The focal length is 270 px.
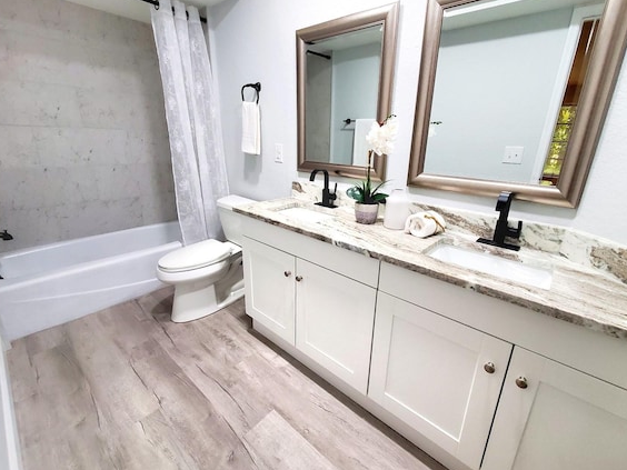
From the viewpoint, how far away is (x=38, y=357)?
1653mm

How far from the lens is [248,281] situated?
1.70 metres

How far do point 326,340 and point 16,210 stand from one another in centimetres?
257

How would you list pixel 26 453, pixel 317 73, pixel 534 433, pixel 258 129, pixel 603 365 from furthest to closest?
pixel 258 129 → pixel 317 73 → pixel 26 453 → pixel 534 433 → pixel 603 365

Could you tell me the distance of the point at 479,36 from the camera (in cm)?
106

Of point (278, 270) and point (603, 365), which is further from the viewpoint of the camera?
point (278, 270)

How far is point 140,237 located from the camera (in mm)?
2794

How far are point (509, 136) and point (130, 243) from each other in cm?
309

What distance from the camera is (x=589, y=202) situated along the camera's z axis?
3.02 ft

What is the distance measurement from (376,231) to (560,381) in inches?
30.0

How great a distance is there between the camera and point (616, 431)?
68 centimetres

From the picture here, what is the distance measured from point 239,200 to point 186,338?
104 centimetres

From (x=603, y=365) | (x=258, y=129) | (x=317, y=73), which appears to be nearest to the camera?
(x=603, y=365)

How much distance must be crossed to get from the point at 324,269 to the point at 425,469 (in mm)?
887

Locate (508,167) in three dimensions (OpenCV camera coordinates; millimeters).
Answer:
(807, -282, 1077)

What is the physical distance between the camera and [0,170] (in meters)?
2.10

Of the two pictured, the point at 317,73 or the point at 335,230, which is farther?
the point at 317,73

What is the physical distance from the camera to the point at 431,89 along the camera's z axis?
46.4 inches

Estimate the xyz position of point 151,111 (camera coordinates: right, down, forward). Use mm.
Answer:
(-1519, -1177, 2649)

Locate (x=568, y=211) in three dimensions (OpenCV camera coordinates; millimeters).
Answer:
(959, -89, 972)

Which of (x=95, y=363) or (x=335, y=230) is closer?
(x=335, y=230)

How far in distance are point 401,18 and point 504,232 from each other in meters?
1.06

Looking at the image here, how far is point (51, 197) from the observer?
2335 mm
